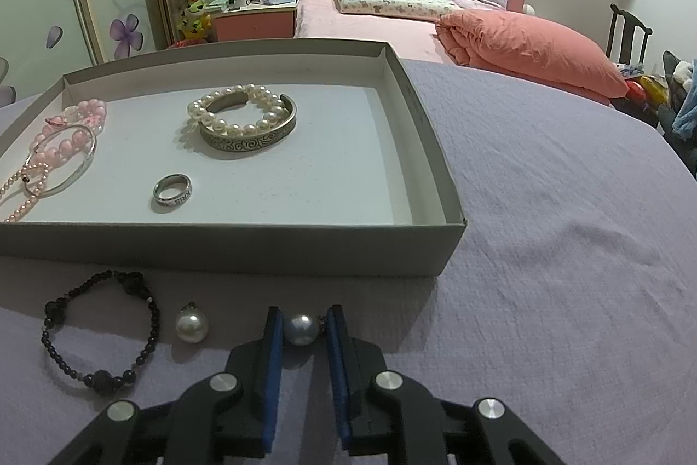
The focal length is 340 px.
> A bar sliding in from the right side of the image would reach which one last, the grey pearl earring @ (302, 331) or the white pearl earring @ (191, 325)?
the white pearl earring
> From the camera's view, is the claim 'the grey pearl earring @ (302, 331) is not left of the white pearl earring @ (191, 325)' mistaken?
no
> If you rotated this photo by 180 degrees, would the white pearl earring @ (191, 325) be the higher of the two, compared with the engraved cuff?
yes
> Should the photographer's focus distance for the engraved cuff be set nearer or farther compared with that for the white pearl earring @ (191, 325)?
farther
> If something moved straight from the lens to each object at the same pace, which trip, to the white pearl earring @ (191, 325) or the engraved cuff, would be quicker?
the white pearl earring
